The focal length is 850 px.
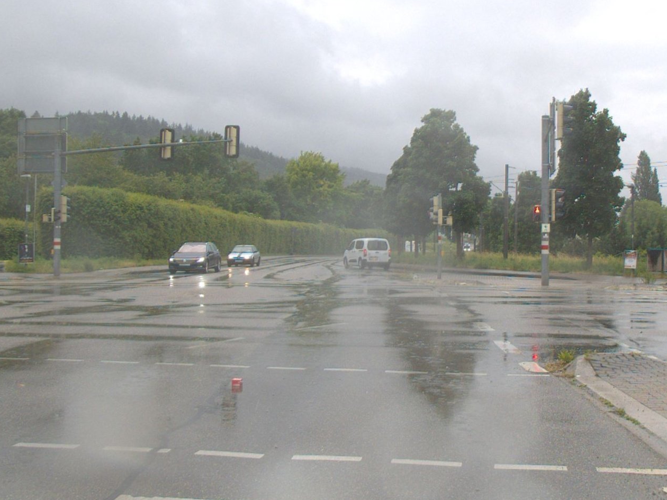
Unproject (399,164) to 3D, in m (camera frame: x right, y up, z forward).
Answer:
(4.99, 6.14, 64.47)

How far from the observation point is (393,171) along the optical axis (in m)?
64.2

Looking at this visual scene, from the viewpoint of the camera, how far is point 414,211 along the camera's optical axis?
177 ft

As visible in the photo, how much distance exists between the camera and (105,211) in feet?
163

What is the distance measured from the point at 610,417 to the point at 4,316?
13.1 metres

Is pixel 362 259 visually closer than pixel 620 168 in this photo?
No

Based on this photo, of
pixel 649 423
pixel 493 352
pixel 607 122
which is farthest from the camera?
pixel 607 122

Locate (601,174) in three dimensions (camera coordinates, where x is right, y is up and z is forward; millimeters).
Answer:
(14044, 3781, 44050)

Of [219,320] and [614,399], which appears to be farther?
[219,320]

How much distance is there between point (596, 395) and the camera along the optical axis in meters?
8.31

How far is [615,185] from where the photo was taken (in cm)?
4497

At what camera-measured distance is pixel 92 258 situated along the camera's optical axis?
4968 centimetres

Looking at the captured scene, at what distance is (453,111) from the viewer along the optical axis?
5420cm

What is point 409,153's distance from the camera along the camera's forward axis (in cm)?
6419

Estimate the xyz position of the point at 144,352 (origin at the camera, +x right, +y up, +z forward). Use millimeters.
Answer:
(-2591, -1331, 11939)

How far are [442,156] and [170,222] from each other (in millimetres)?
18101

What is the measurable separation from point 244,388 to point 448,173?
4419cm

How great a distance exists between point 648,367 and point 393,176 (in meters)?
54.5

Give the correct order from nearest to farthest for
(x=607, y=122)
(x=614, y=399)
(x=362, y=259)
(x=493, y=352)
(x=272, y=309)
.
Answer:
(x=614, y=399) < (x=493, y=352) < (x=272, y=309) < (x=607, y=122) < (x=362, y=259)

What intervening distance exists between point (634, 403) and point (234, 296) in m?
16.4

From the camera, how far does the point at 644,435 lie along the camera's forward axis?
263 inches

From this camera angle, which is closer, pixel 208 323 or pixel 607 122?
pixel 208 323

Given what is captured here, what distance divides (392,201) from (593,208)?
20994 millimetres
